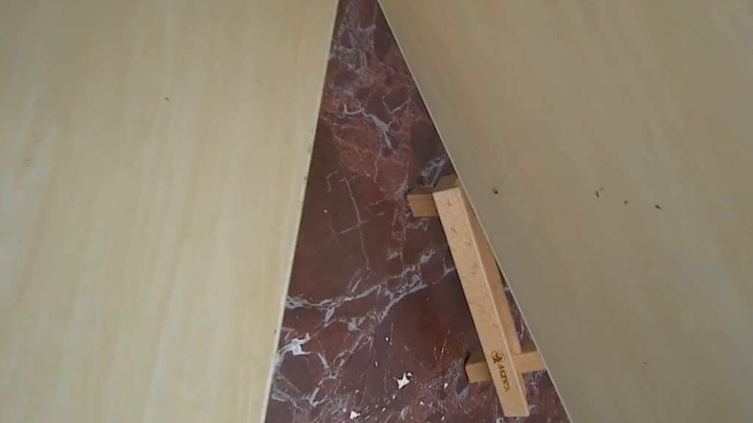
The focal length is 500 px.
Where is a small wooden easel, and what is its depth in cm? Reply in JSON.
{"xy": [481, 293], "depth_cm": 37.0}
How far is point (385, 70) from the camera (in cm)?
38.2
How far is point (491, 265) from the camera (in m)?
0.38
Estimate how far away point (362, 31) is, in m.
0.37
